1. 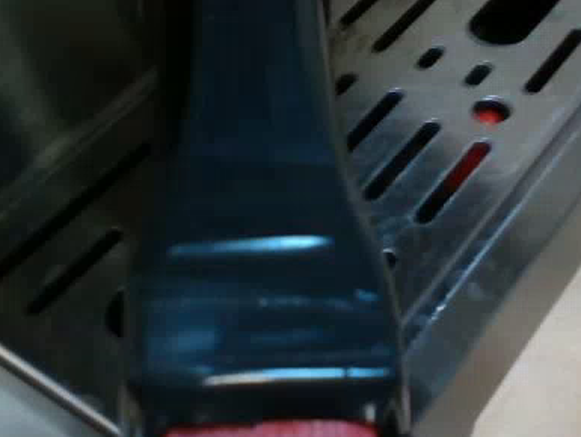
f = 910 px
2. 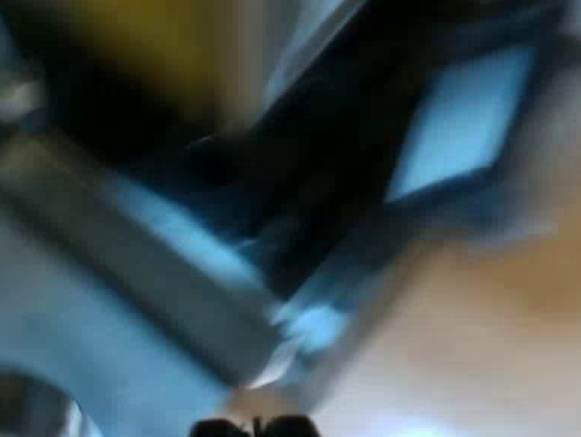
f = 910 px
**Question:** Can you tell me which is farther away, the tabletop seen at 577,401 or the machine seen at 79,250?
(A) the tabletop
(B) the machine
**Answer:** A

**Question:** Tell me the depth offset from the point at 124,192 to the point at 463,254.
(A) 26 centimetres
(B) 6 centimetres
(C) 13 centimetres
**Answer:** B

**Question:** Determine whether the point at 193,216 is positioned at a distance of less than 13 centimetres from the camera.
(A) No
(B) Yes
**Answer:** A

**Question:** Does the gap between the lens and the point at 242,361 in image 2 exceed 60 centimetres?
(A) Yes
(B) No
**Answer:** B

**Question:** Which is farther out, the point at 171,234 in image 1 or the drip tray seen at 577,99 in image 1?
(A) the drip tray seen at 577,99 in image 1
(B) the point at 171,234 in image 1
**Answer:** A

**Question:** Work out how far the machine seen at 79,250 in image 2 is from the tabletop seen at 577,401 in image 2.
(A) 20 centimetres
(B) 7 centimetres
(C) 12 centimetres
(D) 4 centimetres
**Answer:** A

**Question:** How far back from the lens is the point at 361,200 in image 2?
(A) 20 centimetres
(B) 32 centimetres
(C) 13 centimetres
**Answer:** B

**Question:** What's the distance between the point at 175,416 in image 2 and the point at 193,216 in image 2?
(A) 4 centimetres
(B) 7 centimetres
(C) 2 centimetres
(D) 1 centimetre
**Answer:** B

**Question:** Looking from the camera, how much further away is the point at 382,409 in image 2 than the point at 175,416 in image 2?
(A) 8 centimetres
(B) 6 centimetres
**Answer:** B

